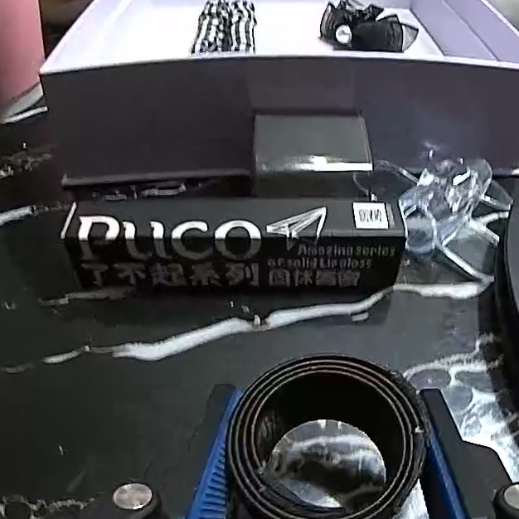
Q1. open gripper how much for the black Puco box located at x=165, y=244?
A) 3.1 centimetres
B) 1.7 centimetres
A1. A) 3.1 centimetres

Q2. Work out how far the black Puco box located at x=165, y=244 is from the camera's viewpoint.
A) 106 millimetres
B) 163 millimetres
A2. B) 163 millimetres

